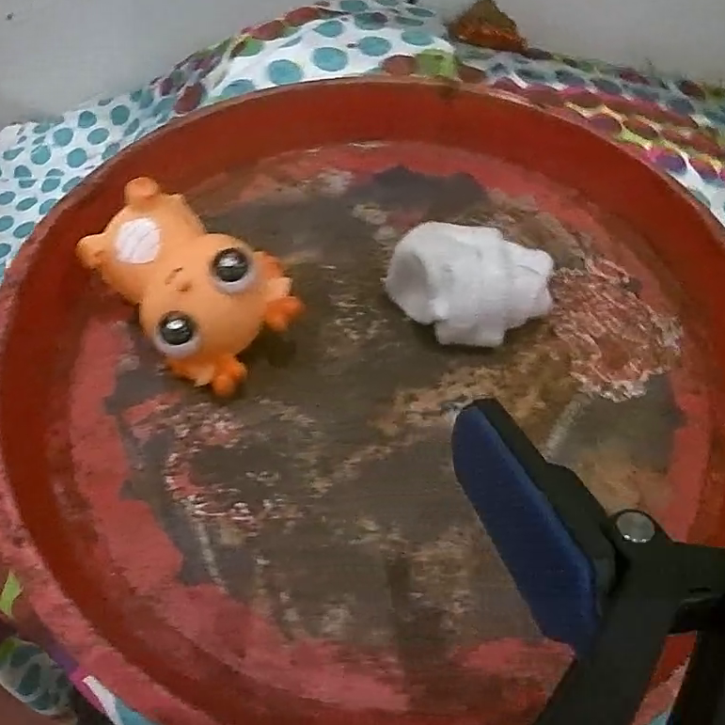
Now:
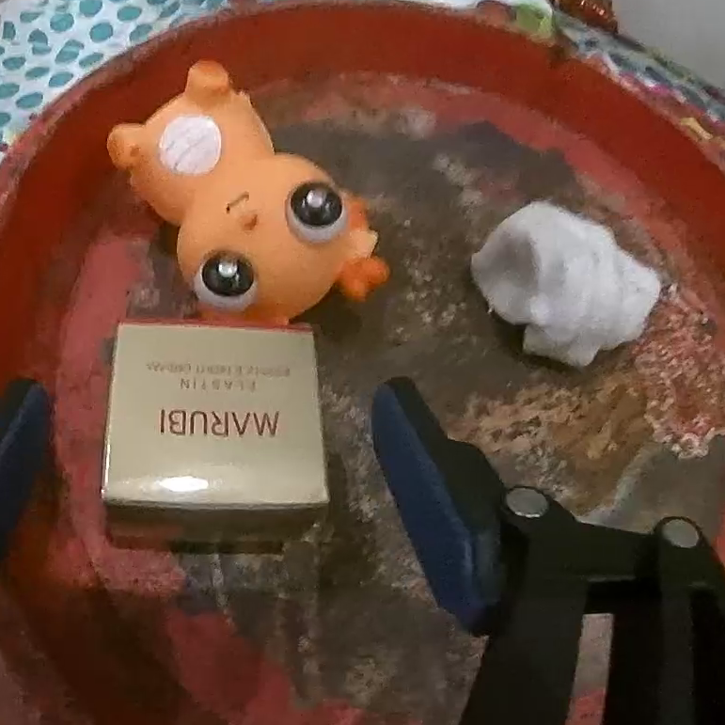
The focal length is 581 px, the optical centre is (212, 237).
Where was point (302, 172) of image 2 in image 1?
[223, 243]
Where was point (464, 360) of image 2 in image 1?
[391, 362]
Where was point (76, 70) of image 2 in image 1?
[59, 195]
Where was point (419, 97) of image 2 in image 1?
[336, 160]
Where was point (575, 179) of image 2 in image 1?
[486, 193]
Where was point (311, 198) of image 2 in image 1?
[226, 261]
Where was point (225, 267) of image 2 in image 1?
[172, 324]
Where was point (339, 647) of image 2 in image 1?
[313, 597]
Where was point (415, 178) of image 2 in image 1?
[336, 228]
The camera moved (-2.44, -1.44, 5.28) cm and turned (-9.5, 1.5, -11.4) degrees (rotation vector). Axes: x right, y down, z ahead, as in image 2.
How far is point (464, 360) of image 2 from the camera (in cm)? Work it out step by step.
In image 1: (391, 362)
Lens distortion: too large to triangulate
Depth by eye ≈ 16.9 cm
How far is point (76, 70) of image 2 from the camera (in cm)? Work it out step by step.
In image 1: (59, 195)
Lens distortion: too large to triangulate
Depth by eye ≈ 48.6 cm
